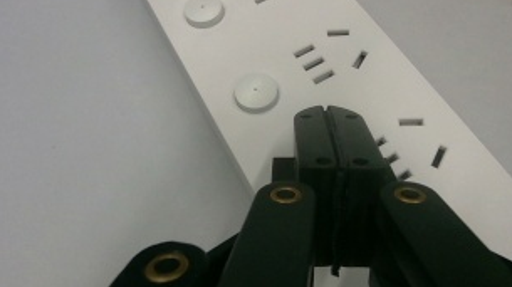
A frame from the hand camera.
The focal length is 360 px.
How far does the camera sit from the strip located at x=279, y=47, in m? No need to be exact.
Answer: 0.13
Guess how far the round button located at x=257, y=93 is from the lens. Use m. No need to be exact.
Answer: 0.12
